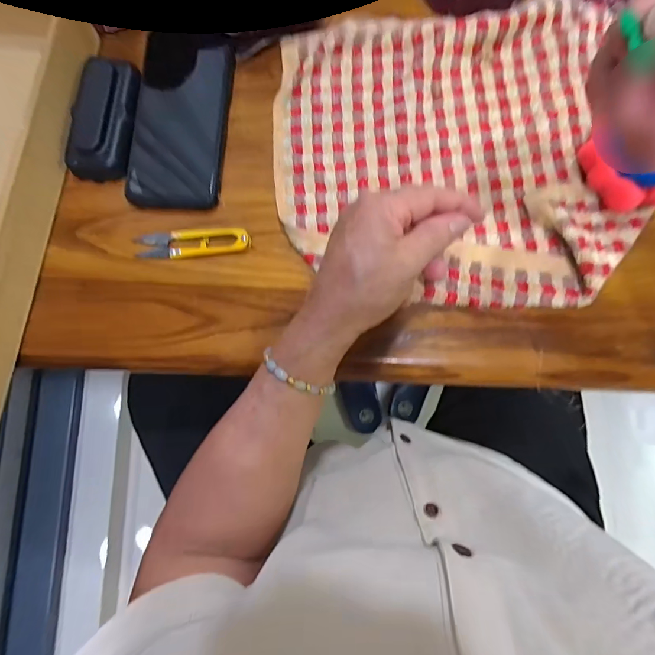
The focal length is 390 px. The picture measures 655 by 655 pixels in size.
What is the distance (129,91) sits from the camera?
0.339m

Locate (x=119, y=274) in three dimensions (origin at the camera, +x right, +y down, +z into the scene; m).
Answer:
(-0.174, -0.045, 0.324)

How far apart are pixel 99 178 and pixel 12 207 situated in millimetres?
69

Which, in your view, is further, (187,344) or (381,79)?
(381,79)

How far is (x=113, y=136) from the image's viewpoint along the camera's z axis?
332 millimetres

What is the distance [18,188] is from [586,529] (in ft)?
1.522

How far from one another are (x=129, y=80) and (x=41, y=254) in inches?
6.64

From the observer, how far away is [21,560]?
94.9cm

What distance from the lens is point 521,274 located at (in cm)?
30.6

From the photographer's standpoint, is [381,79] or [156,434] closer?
[381,79]

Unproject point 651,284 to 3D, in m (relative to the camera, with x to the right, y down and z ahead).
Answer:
(0.257, -0.034, 0.309)

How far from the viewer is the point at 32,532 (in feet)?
3.151

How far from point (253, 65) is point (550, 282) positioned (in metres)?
0.320

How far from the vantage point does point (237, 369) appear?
0.314 meters

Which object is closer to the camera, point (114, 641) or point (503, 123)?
point (114, 641)

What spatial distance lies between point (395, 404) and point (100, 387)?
80.6 centimetres

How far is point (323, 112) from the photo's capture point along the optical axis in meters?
0.340

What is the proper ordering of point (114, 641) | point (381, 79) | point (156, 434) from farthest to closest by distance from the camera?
point (156, 434), point (381, 79), point (114, 641)

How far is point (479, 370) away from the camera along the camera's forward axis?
0.311m

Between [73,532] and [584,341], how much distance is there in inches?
47.72

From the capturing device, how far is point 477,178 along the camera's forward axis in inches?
12.70

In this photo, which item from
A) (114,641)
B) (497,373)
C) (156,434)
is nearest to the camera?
(114,641)

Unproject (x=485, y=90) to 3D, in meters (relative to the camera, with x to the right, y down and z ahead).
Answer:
(0.137, -0.205, 0.337)
